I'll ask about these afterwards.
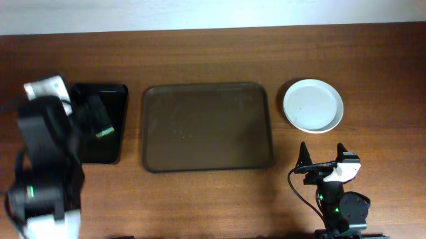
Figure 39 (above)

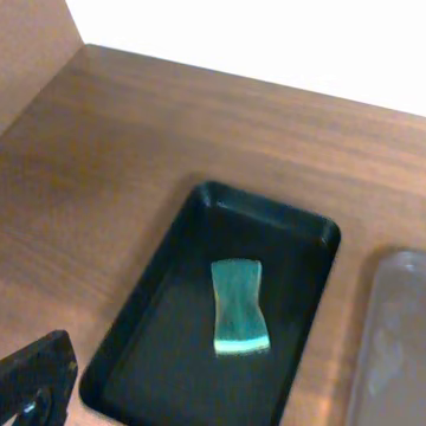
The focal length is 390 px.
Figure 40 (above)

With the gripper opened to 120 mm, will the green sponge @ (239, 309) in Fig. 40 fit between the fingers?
Yes.

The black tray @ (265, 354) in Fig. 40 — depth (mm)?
404

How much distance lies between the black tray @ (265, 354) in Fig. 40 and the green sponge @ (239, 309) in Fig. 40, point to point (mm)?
56

